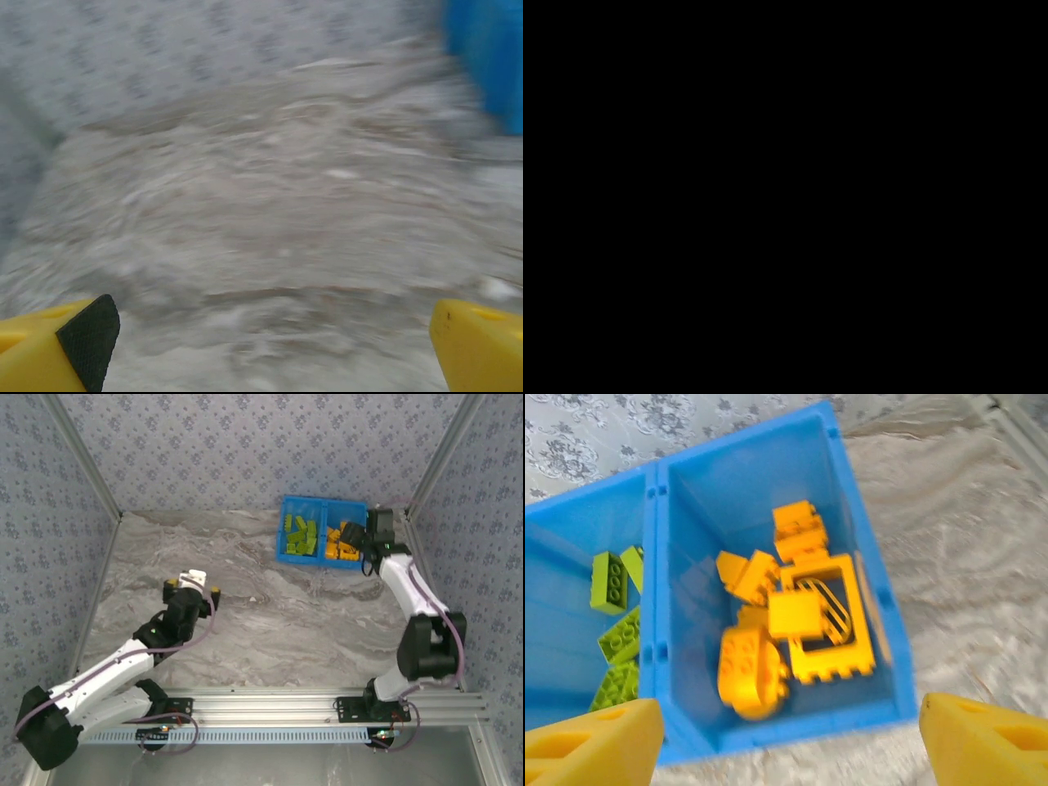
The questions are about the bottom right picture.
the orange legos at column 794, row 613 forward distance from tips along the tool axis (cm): 13.9
